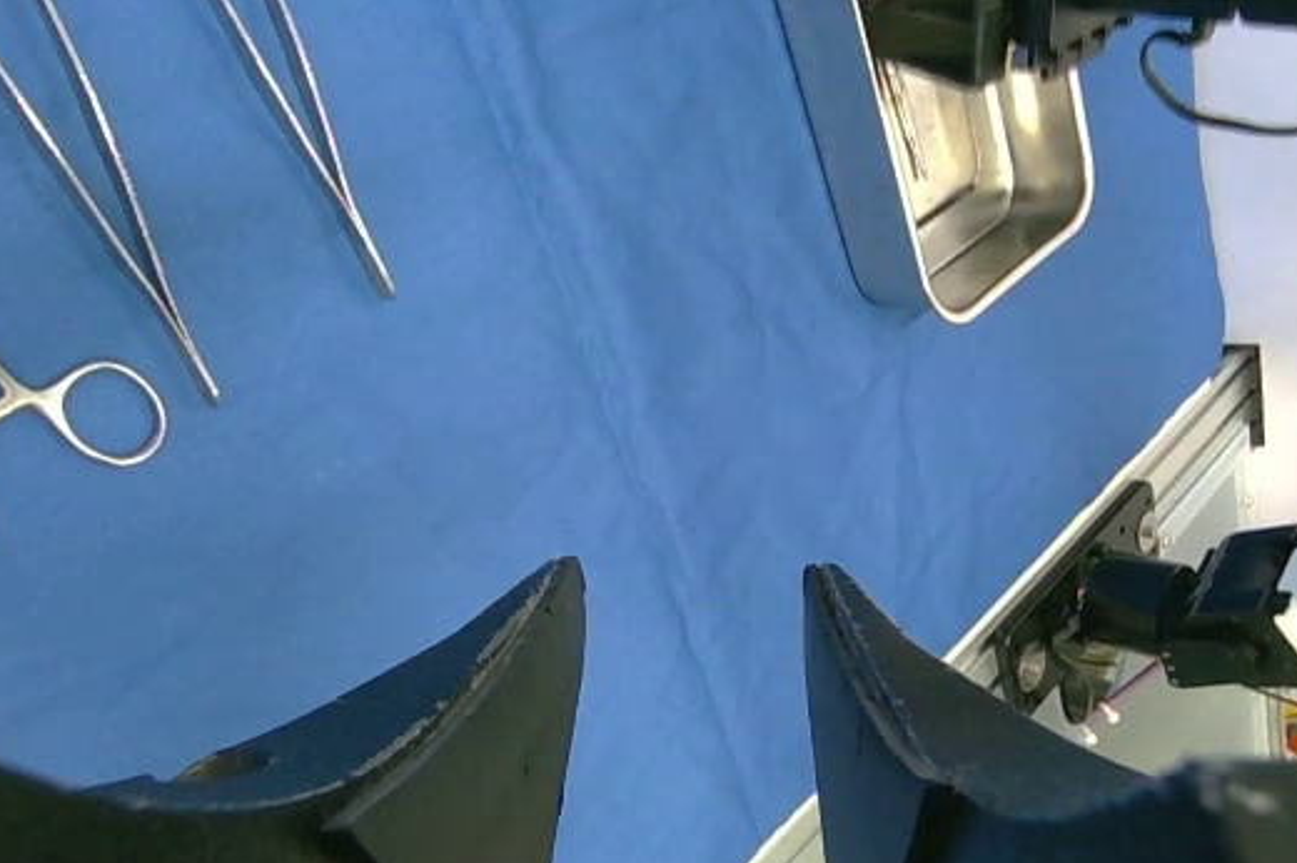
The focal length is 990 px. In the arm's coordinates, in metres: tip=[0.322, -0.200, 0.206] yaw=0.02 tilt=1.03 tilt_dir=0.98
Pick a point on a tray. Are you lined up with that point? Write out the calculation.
Tray: at (961, 188)
Where the gripper would land if it went straight down: (276, 473)
Offset right in the picture ~ 0.339 m
Offset up in the picture ~ 0.123 m
Picture right, in the arm's axes = (cos(yaw), sin(yaw)) = (cos(0.02), sin(0.02)) = (1.000, 0.020)
Picture up, in the arm's axes = (-sin(yaw), cos(yaw)) = (-0.020, 1.000)
Move = offset right * picture right + offset up * picture up = 0.339 * (1.000, 0.020) + 0.123 * (-0.020, 1.000) = (0.337, 0.130) m
New position = tip + move = (0.322, -0.200) + (0.337, 0.130) = (0.659, -0.070) m
Length of the move = sqrt(0.337**2 + 0.130**2) = 0.361 m
Lined up (within 0.02 m)? 0.361 >= 0.02, so no
